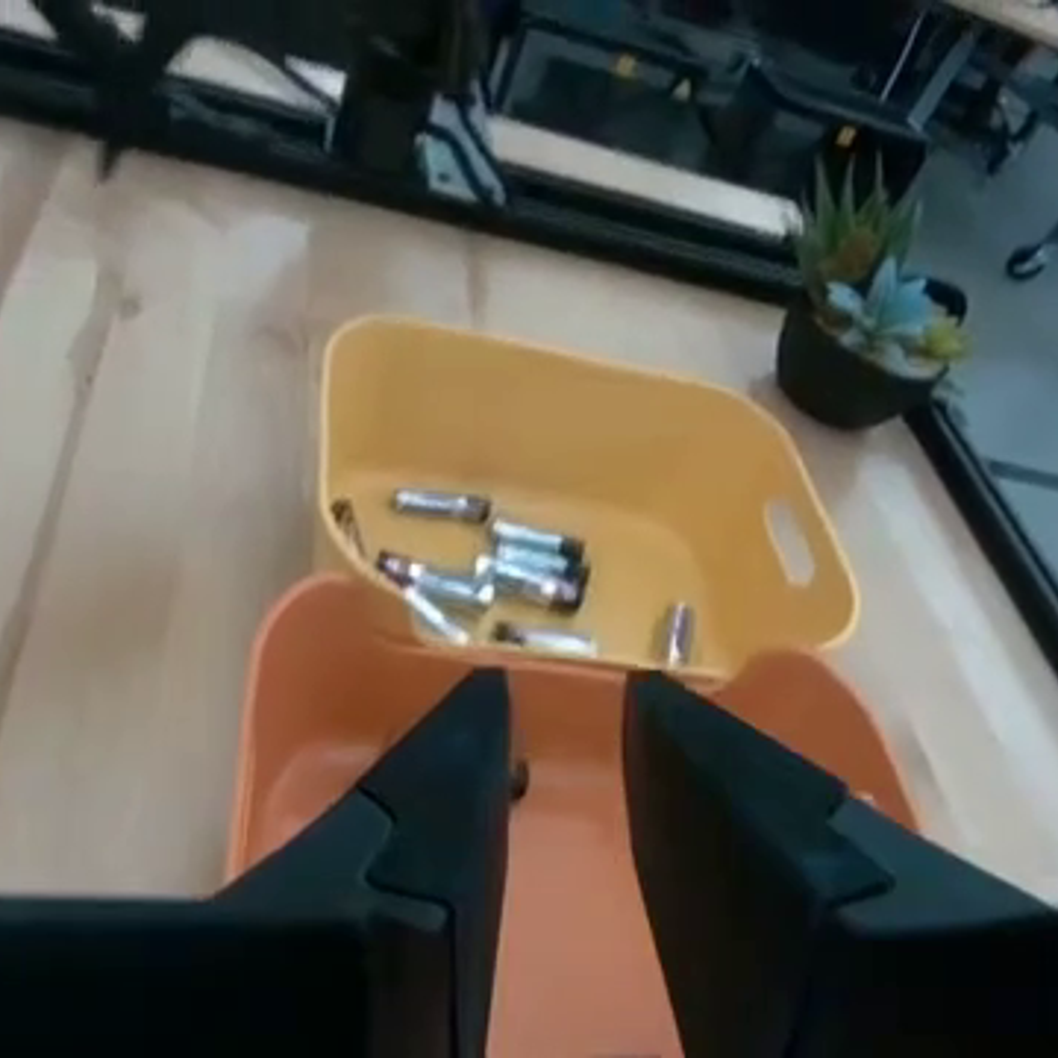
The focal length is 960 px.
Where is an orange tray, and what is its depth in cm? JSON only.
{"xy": [627, 456], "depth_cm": 43.2}
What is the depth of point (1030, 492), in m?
2.280
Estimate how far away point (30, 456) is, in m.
0.371
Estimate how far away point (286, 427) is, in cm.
42.9
